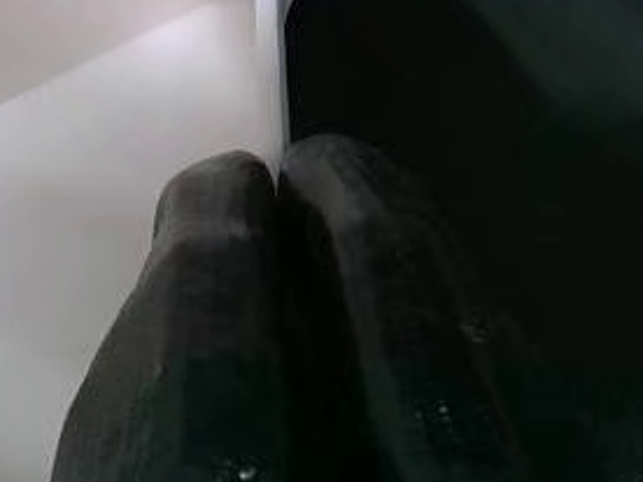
Question: Could you estimate how far the spot at pixel 283,315 is from the camera?
(A) 1.7 inches
(B) 0.6 inches
(C) 1.0 inches
(D) 2.7 inches
Answer: (D) 2.7 inches

Question: What distance is the spot at pixel 199,66 from the camera at?
(A) 12.4 inches
(B) 2.9 inches
(C) 25.7 inches
(D) 6.0 inches
Answer: (D) 6.0 inches

Question: What's the depth of the spot at pixel 553,101 in this frame?
(A) 1.3 inches
(B) 2.7 inches
(C) 5.6 inches
Answer: (C) 5.6 inches

Question: What's the straight distance from the spot at pixel 280,343 over to the spot at pixel 434,110?
(A) 6.5 inches
(B) 12.8 inches
(C) 3.3 inches
Answer: (C) 3.3 inches

Question: quick check: the spot at pixel 280,343 or the spot at pixel 434,110 closer to cam?
(A) the spot at pixel 280,343
(B) the spot at pixel 434,110
Answer: (A) the spot at pixel 280,343

